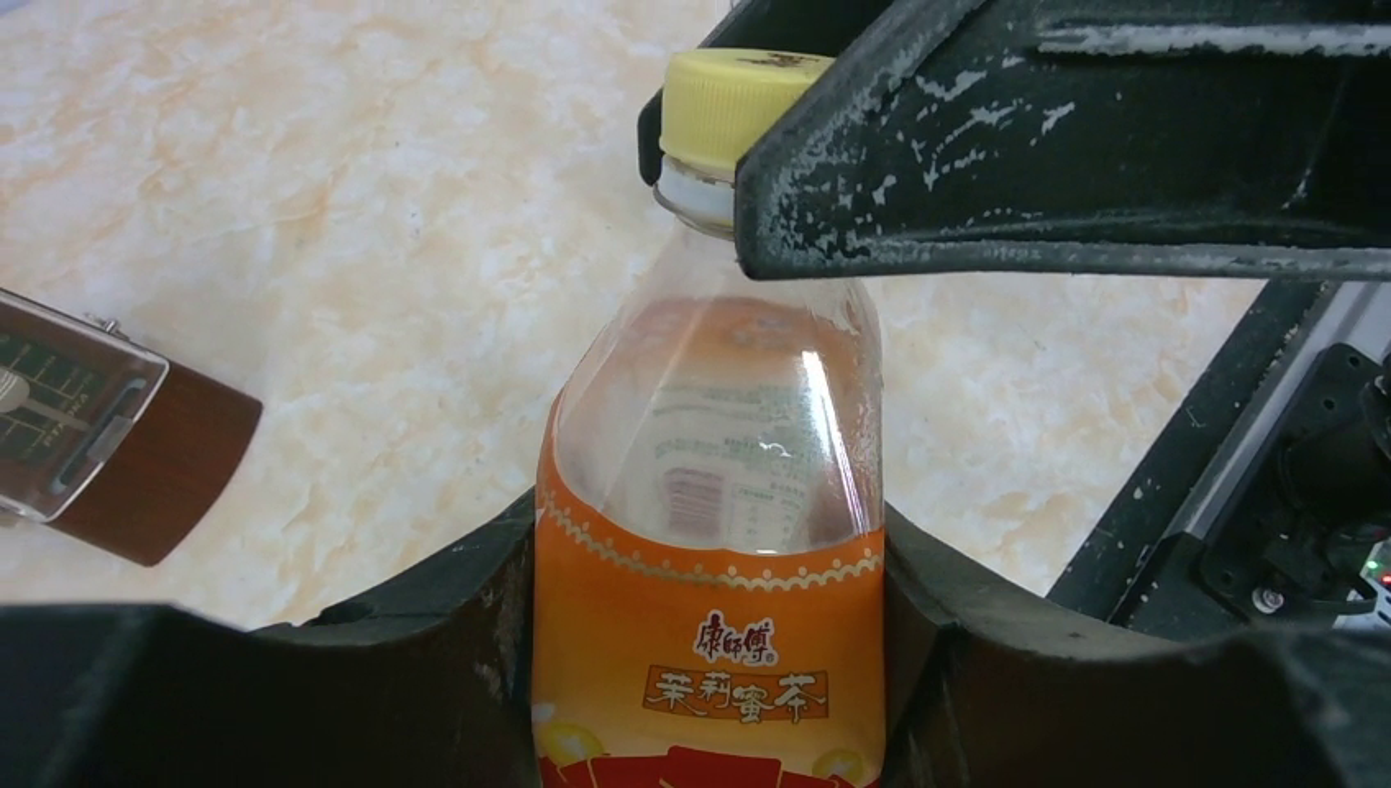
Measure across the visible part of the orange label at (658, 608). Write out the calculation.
True size ~ 4.7 cm
Edges: (535, 608), (881, 608)
Apparent size = 881 - 535 = 346 px
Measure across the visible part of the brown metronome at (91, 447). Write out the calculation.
True size ~ 8.1 cm
Edges: (59, 529), (134, 343)
Apparent size = sqrt((134 - 59)**2 + (529 - 343)**2) = 201 px
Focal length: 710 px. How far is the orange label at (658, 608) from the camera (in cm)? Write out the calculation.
Depth = focal length * true size / apparent size = 710 * 4.7 / 346 = 9.6 cm
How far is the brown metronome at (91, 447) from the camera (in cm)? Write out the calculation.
Depth = focal length * true size / apparent size = 710 * 8.1 / 201 = 28.6 cm
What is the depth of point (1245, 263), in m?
0.08
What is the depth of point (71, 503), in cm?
28.7
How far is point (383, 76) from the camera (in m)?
0.46
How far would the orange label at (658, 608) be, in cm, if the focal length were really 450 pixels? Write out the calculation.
Depth = focal length * true size / apparent size = 450 * 4.7 / 346 = 6.1 cm
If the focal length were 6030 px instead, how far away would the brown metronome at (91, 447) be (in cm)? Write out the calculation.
Depth = focal length * true size / apparent size = 6030 * 8.1 / 201 = 243.0 cm
